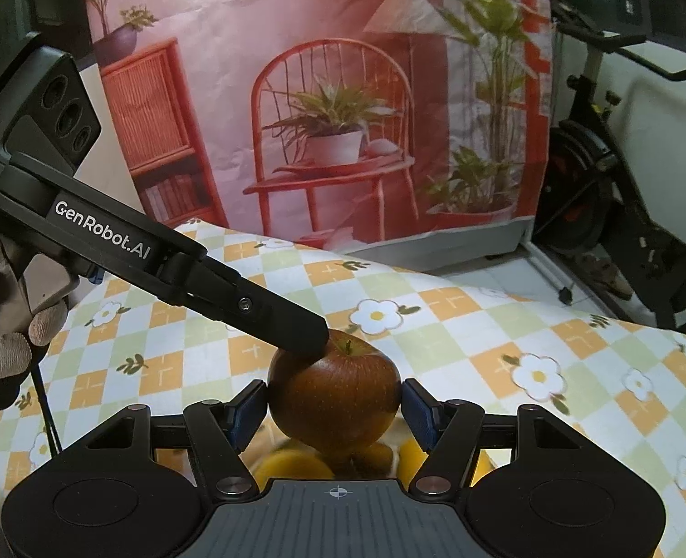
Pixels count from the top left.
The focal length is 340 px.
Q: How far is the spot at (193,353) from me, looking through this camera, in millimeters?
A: 338
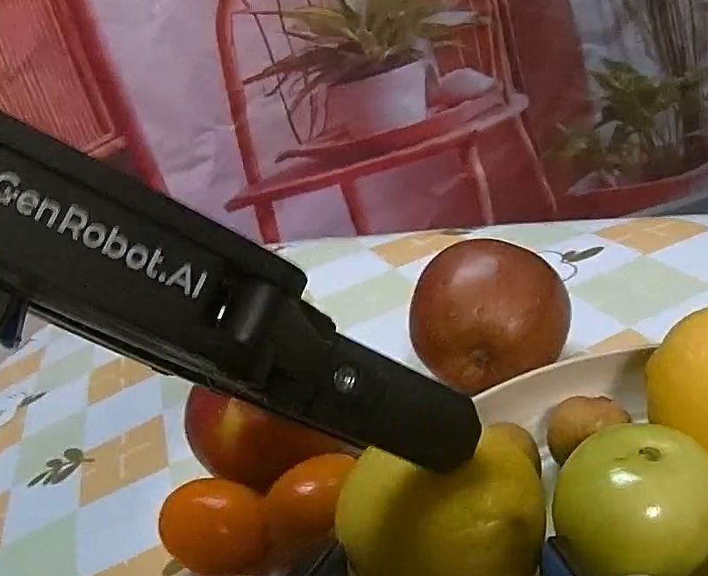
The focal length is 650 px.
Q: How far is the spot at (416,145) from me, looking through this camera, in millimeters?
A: 920
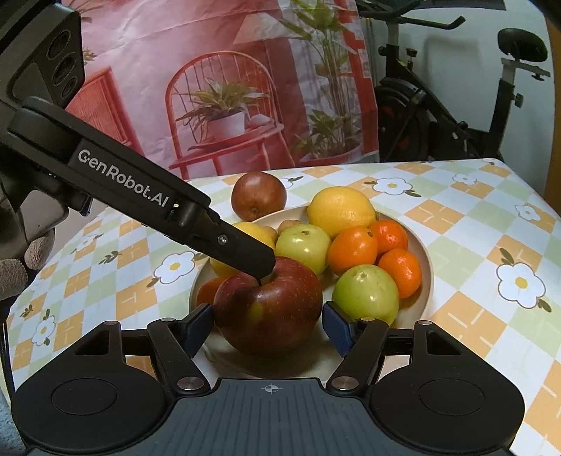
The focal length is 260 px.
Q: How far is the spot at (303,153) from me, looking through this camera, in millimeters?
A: 1039
